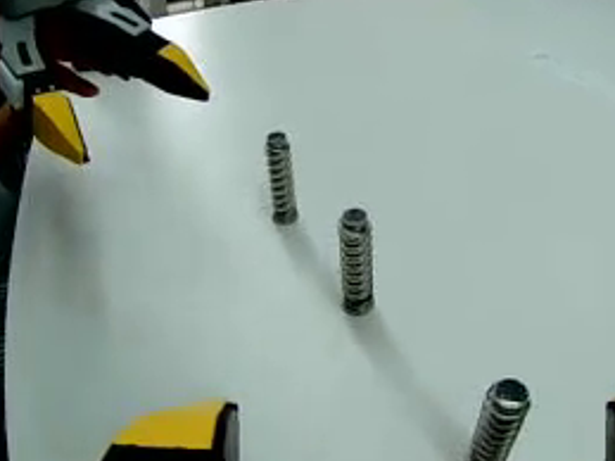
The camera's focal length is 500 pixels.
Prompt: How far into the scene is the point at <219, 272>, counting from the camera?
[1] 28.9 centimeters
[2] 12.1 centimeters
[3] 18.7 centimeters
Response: 1

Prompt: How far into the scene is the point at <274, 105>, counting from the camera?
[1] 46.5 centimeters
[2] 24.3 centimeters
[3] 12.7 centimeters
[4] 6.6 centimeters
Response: 1

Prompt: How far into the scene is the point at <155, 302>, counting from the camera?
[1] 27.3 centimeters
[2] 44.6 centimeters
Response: 1

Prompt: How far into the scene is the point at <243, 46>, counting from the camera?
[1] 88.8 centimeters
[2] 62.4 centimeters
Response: 2

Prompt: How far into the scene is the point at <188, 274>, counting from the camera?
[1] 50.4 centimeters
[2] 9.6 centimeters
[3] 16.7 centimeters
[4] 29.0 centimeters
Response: 4

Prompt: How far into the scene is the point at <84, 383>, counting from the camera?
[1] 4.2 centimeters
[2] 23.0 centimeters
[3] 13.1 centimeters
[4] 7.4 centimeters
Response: 2

